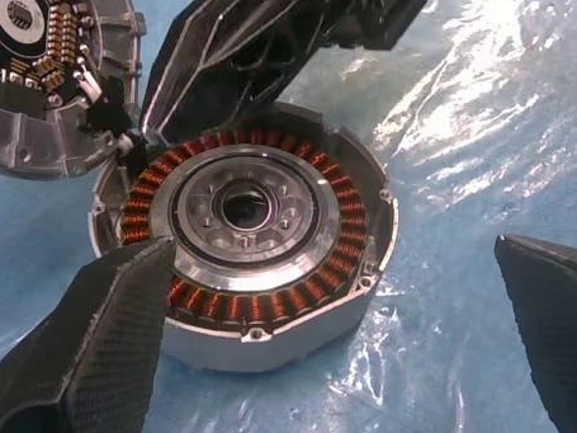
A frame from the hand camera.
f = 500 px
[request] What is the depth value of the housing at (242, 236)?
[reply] approx. 6.0in
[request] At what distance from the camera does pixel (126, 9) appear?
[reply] approx. 6.7in
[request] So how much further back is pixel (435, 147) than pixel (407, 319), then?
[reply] approx. 2.2in
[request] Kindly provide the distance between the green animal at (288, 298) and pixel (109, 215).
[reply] I don't see any green animal in this image.
